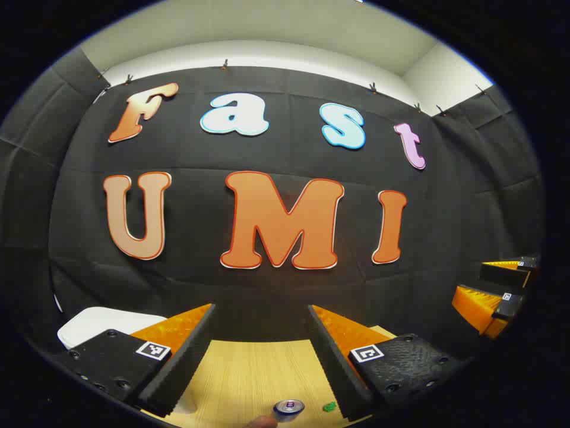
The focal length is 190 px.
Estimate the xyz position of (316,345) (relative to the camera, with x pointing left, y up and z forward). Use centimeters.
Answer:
(-2.7, -10.6, 10.5)

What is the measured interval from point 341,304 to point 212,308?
0.65 m

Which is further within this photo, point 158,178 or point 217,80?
point 217,80

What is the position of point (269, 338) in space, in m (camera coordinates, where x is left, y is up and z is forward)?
(0.040, -0.554, 0.597)

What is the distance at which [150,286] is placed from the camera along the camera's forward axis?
52.0cm

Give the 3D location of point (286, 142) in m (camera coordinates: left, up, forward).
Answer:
(-0.011, 0.282, 0.624)

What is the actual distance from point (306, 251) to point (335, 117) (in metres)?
0.60

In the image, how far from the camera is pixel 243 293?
57.6 cm

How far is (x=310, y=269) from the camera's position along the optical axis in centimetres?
61.5

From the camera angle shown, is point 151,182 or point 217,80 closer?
point 151,182

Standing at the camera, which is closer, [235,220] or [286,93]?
[235,220]

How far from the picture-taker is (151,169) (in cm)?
53.2

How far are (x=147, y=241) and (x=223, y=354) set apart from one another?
55.3cm

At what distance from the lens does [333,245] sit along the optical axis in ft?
2.04

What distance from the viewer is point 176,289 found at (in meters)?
0.53

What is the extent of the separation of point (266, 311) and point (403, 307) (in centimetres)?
68.1

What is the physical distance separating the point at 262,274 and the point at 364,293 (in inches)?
16.72

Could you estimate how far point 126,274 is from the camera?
0.50 metres

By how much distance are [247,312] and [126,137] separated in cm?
93.4

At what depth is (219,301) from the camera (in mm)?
560

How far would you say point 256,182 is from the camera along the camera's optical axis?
0.58 m
